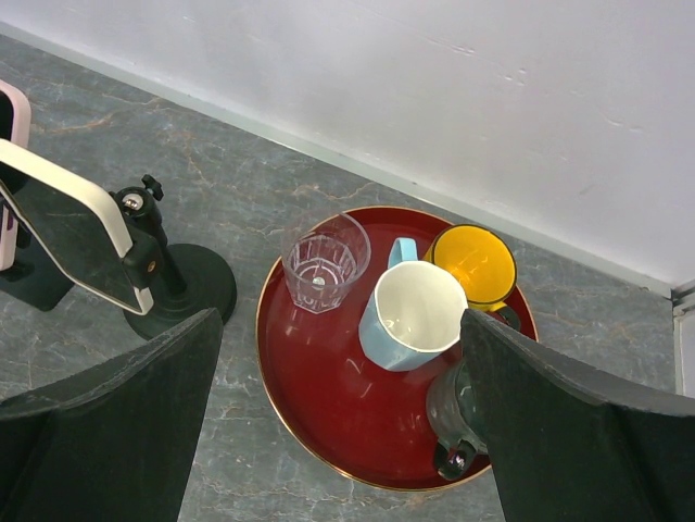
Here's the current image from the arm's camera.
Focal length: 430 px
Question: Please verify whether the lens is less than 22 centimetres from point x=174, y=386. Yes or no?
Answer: yes

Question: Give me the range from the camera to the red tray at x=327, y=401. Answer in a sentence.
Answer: The camera's distance to the red tray at x=327, y=401 comes out to 41.5 centimetres.

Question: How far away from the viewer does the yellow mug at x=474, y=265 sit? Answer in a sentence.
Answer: The camera sees the yellow mug at x=474, y=265 at a depth of 45.7 centimetres.

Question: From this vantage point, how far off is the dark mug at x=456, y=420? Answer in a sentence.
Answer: The depth of the dark mug at x=456, y=420 is 35.2 centimetres.

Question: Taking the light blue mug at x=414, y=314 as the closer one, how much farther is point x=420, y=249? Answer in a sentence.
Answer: Along the optical axis, point x=420, y=249 is offset behind the light blue mug at x=414, y=314 by 8.4 centimetres.

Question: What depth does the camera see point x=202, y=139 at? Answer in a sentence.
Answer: As far as I can tell, point x=202, y=139 is 54.0 centimetres from the camera.

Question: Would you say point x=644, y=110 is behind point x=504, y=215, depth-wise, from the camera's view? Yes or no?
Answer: no

